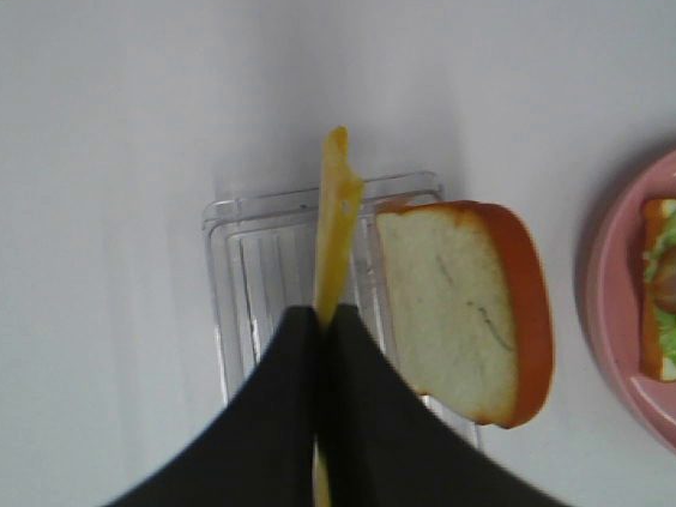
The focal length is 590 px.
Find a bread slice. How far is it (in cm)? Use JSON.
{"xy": [464, 273], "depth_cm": 26.5}
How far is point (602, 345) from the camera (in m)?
0.354
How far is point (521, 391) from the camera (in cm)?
24.1
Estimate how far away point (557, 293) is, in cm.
38.1
